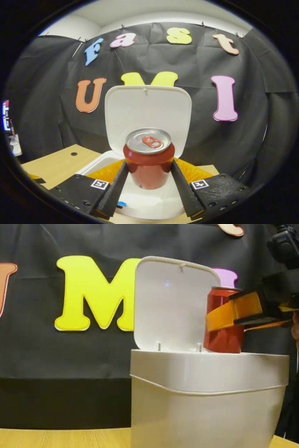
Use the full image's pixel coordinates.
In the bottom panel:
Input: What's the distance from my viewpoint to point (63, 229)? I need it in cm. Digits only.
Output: 68.8
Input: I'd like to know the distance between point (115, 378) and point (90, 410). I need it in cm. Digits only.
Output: 12.9
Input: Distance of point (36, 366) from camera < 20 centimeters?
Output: No.
